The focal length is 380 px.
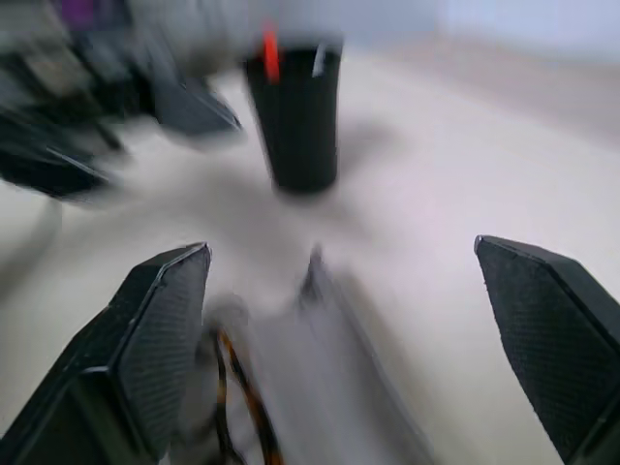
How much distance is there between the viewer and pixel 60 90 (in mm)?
160

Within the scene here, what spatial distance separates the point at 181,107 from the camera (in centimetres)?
17.9

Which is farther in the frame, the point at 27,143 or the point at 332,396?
the point at 332,396

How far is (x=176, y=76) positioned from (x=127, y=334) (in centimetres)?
14.7

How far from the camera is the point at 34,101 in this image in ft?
0.504

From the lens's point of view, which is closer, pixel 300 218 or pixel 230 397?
pixel 230 397

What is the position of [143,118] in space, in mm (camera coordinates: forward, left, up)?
(195, 83, 58)

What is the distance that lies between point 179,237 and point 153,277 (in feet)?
0.760

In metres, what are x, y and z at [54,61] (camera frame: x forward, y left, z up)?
(0.156, 0.104, 0.070)

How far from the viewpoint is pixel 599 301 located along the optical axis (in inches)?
2.54

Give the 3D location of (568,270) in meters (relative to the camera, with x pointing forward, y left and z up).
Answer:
(0.072, -0.050, -0.007)

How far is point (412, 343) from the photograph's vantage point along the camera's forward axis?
0.201 meters

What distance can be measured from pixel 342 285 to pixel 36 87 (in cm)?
18.0

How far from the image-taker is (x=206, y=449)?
0.181 meters

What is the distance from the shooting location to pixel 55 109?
160mm

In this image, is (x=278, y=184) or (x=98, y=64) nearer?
(x=98, y=64)

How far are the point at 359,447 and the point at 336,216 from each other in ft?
0.544

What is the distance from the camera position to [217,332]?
0.731 ft

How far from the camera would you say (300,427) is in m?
0.180

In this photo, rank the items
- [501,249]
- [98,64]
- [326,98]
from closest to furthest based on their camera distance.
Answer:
[501,249] → [98,64] → [326,98]

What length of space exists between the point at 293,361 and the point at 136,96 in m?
0.155

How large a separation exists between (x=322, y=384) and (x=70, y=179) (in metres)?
0.143

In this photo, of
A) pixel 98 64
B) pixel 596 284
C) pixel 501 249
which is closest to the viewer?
pixel 596 284
